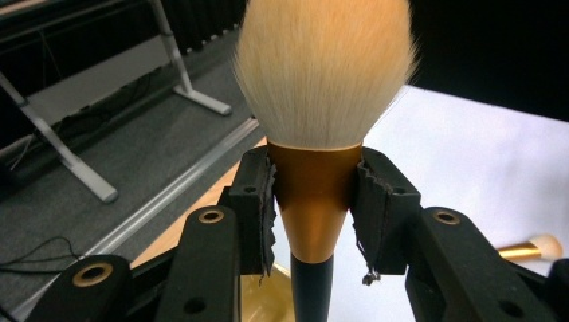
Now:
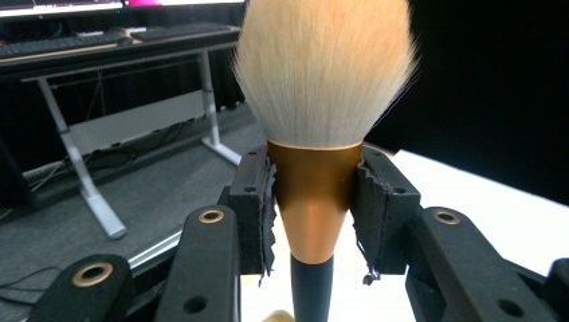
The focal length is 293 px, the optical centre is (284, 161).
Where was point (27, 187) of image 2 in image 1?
[4, 166]
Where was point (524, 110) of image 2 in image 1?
[491, 15]
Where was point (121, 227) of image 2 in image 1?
[112, 190]
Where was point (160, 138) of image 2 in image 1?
[130, 94]
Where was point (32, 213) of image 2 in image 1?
[20, 191]
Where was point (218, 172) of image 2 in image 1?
[196, 121]
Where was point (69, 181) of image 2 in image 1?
[46, 154]
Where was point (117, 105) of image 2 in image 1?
[73, 65]
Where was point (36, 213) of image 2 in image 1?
[24, 190]
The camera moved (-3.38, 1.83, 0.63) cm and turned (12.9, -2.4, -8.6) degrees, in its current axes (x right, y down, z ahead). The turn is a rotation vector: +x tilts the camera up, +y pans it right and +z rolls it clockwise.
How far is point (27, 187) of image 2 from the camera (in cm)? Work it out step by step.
Match in image 1: (4, 166)
Lens distortion: small
Corrected for the turn = (4, 166) rotated by (-12.9, 2.4, 8.6) degrees = (21, 191)
Disparity in x = 21 - 27 = -6 px, too small to triangulate
Estimated depth: about 122.7 cm
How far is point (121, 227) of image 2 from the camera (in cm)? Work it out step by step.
Match in image 1: (112, 190)
Lens distortion: small
Corrected for the turn = (112, 190) rotated by (-12.9, 2.4, 8.6) degrees = (115, 231)
Disparity in x = 115 - 121 = -6 px, too small to triangulate
Estimated depth: about 127.9 cm
